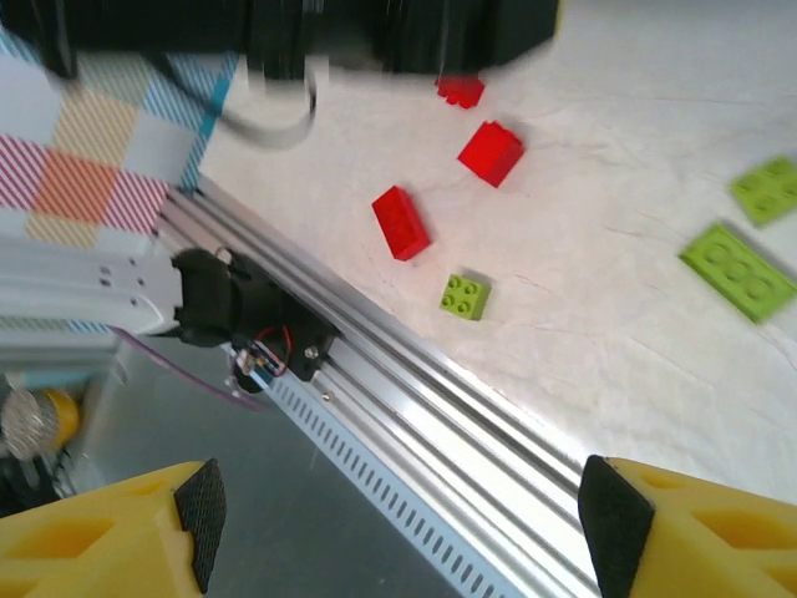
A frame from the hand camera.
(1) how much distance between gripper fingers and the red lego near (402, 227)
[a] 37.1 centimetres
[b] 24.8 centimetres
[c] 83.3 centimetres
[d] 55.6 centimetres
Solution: [a]
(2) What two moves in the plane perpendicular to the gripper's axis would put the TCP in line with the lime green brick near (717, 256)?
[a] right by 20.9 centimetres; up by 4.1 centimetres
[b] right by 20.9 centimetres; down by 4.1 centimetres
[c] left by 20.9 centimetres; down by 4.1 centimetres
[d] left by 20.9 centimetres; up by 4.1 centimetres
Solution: [b]
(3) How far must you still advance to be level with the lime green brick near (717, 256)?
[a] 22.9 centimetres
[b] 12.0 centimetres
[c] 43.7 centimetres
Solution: [a]
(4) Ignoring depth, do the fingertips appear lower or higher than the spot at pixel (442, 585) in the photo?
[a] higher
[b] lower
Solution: [a]
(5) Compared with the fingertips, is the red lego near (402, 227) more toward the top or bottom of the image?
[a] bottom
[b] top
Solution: [b]
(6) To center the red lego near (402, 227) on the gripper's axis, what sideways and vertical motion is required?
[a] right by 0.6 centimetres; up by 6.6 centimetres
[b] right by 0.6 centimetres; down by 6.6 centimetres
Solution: [b]
